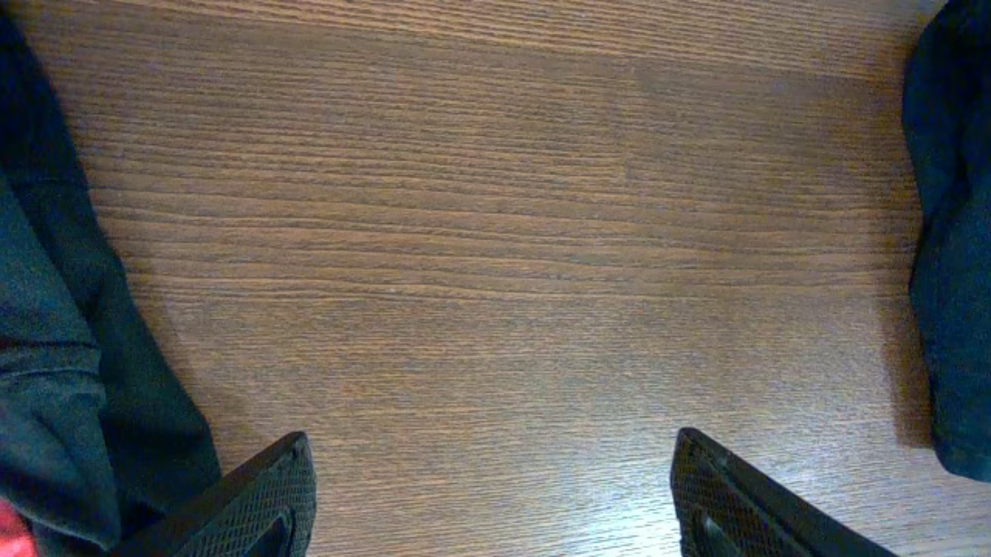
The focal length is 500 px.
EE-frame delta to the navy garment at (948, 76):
216 mm right, then 55 mm up, then 186 mm forward
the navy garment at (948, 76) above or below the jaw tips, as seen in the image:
above
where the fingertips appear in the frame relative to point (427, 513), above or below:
above
